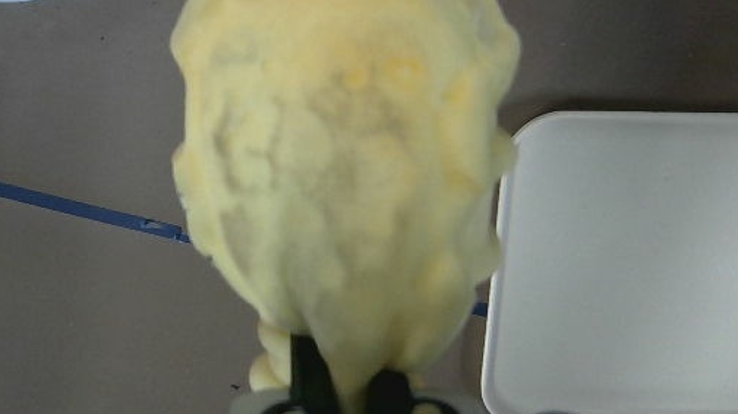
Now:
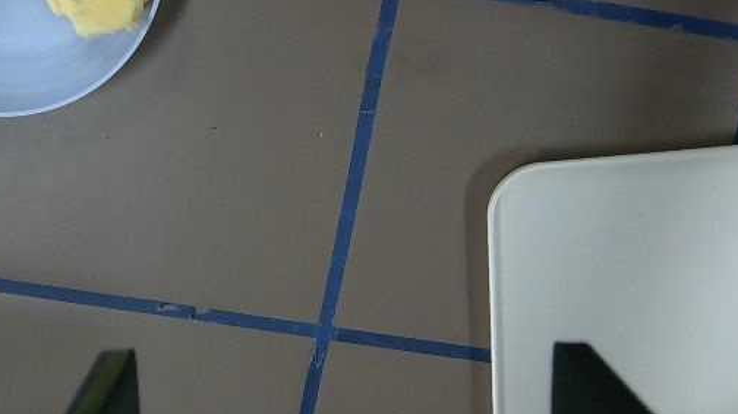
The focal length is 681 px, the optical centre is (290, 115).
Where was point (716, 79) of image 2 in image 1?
out of view
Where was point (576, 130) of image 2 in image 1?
[610, 80]
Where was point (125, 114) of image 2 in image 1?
[122, 14]
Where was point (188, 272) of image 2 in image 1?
[176, 191]
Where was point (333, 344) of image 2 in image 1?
hidden
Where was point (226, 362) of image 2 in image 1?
[208, 287]
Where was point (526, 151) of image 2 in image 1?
[553, 96]
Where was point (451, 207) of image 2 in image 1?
hidden
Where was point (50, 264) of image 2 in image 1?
[32, 167]
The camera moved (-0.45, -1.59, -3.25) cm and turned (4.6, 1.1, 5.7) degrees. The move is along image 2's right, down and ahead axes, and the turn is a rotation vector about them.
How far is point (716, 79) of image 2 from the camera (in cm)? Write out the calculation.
Match in image 1: out of view, so can't triangulate
Depth by eye ≈ 41.7 cm
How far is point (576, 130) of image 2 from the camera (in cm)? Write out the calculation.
Match in image 1: (610, 80)
Lens distortion: small
Corrected for the turn = (610, 80) rotated by (-4.6, -1.1, -5.7) degrees = (591, 104)
Parallax in y = 104 - 130 = -26 px
Pixels from centre = 104 - 115 = -11 px
Depth = (focal length · move down - pixels from centre · move ahead) / parallax = (681 · (-1.59) - (-11) · (-3.25)) / (-26) = (-1082.79 - 35.75) / (-26) = -1118.54 / (-26) = 43.0 cm
